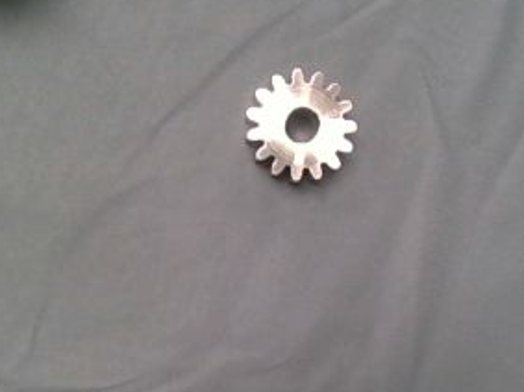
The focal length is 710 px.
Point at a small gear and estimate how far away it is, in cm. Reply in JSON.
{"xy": [299, 121], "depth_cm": 33.3}
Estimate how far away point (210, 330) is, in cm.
35.8
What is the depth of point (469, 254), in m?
0.368
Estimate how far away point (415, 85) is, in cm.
35.5
